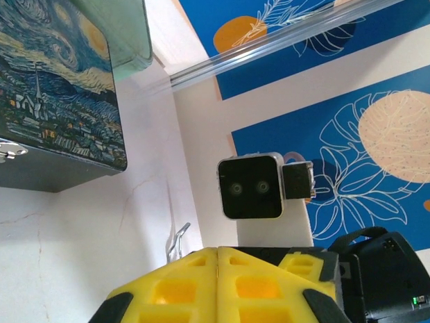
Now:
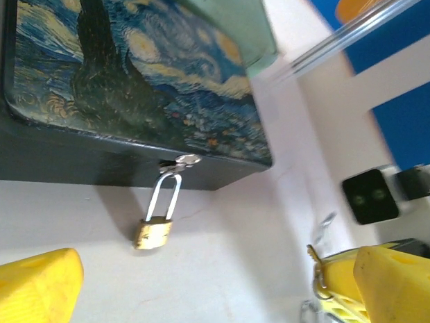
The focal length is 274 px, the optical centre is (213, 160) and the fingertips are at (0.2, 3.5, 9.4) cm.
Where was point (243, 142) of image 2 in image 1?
[94, 140]
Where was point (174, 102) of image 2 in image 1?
out of view
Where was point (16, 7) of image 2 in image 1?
out of view
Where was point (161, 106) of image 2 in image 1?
out of view
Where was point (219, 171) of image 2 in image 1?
[58, 169]
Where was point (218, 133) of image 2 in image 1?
[60, 124]
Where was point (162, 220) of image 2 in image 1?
out of view
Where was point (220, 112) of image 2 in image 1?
[69, 102]
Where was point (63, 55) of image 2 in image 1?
out of view
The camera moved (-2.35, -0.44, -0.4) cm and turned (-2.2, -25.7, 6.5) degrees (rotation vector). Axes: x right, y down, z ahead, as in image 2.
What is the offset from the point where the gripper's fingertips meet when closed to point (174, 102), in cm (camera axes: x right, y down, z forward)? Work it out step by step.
In image 1: out of view, so can't triangulate
Estimated depth ≈ 21.9 cm
Right of the camera = (x - centre x) * depth / focal length = (174 - 213) * 21.9 / 274 = -3.1 cm
Down from the camera = (y - centre y) * depth / focal length = (102 - 160) * 21.9 / 274 = -4.6 cm
Offset = (right, down, depth) - fingertips = (-3.1, -4.6, 21.9) - (0.2, 3.5, 9.4) = (-3.3, -8.1, 12.5) cm
If I closed now, would that point be between the fingertips? no
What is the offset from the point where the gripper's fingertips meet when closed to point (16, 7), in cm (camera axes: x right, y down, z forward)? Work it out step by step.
In image 1: out of view, so can't triangulate
Estimated depth ≈ 15.3 cm
Right of the camera ≈ -11.2 cm
Down from the camera ≈ -8.6 cm
Offset = (right, down, depth) - fingertips = (-11.2, -8.6, 15.3) - (0.2, 3.5, 9.4) = (-11.4, -12.1, 5.9) cm
If I closed now, would that point be between the fingertips? no
